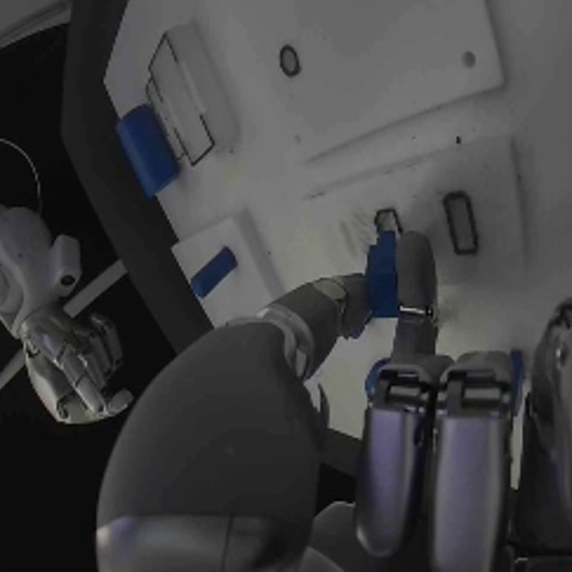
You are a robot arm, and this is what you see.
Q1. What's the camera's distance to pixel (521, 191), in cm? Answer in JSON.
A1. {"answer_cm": 10.2}

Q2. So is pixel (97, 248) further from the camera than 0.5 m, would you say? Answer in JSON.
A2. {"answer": true}

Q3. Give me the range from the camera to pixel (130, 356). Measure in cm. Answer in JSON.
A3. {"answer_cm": 122.1}

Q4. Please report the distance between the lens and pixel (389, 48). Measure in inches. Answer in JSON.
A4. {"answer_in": 4.2}

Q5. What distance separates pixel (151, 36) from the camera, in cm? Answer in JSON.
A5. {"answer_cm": 21.6}

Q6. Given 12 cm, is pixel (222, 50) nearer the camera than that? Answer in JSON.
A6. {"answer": false}

